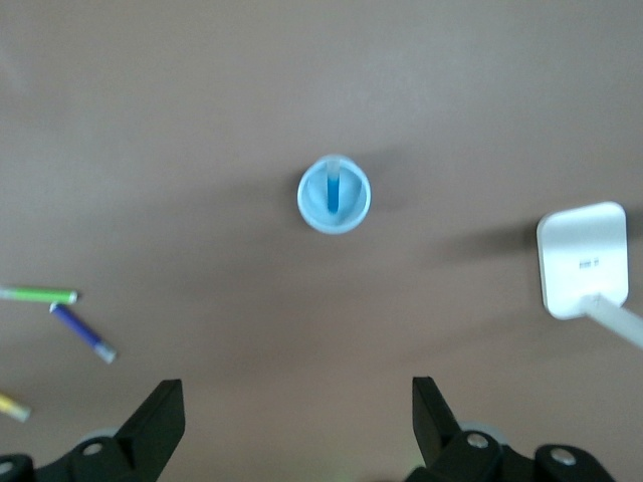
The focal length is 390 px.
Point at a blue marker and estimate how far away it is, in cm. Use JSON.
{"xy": [101, 348], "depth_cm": 65.4}
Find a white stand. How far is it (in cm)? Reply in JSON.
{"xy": [581, 241], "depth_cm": 56.0}
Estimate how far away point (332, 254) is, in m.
0.60
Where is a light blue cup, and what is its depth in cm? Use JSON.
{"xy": [315, 218], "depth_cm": 51.1}
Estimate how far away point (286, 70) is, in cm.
53.2
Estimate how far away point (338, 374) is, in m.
0.66
